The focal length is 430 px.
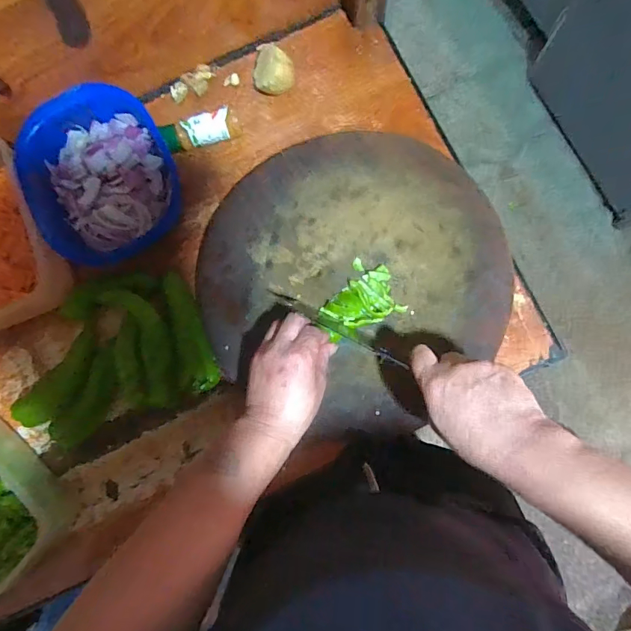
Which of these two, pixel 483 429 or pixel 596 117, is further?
pixel 596 117

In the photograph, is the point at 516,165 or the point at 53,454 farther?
the point at 516,165

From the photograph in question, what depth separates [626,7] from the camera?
1.156m

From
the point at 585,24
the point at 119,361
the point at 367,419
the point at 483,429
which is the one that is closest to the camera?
the point at 483,429

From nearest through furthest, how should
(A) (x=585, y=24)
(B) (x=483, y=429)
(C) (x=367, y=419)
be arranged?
(B) (x=483, y=429), (C) (x=367, y=419), (A) (x=585, y=24)

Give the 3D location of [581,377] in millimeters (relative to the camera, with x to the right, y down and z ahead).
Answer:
(816, 192, 1314)

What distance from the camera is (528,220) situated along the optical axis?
4.526ft

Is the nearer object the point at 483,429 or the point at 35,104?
the point at 483,429

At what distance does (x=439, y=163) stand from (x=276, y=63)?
0.240m

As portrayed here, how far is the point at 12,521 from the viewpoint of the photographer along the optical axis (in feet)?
1.649

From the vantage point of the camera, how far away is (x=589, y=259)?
132.9 cm

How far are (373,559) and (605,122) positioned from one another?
1.525 m

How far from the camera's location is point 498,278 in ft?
1.613

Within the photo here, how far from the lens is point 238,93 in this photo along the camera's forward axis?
564 millimetres

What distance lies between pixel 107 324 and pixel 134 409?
0.111 metres

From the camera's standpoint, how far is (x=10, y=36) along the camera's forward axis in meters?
0.431

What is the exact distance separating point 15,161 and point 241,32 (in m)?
0.330

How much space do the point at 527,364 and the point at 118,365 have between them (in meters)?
0.502

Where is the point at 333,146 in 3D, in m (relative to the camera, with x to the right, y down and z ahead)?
(0.022, -0.204, 0.517)

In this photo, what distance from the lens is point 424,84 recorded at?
139.0 centimetres

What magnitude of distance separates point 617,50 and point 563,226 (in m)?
0.499

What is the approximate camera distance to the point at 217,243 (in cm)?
52.8

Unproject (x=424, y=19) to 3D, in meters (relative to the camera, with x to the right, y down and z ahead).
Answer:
(0.348, -0.945, 1.368)
